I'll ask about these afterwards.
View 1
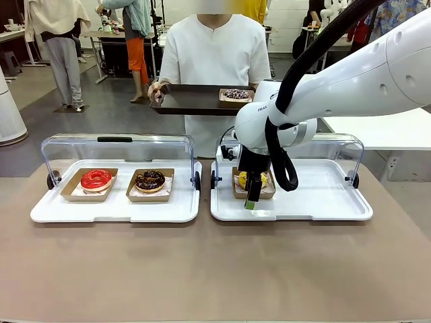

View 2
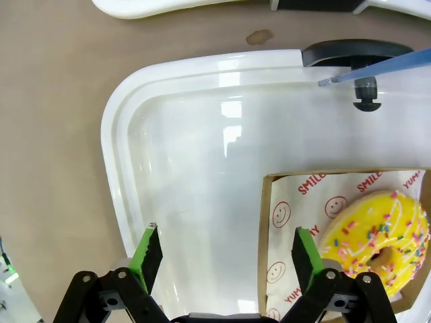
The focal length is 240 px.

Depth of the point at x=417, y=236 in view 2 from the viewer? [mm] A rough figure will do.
Depth: 119mm.
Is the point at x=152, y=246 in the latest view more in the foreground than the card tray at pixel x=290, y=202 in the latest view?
Yes.
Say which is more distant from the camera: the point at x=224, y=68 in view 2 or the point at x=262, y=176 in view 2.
the point at x=262, y=176 in view 2
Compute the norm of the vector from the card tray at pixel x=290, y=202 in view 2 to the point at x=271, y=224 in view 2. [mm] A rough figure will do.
About 19mm, straight-line.
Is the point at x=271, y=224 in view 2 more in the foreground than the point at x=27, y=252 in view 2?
Yes.
